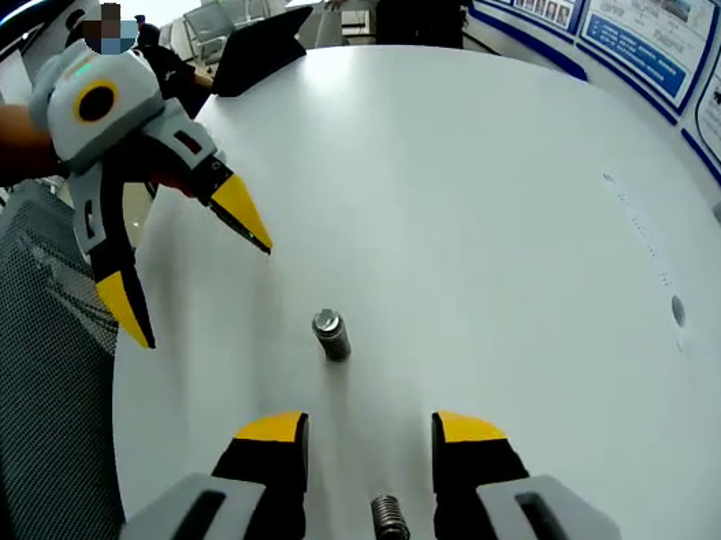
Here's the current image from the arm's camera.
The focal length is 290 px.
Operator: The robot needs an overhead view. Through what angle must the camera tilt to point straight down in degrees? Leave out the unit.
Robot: 30
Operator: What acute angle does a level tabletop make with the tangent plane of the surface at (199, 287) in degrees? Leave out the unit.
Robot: 0
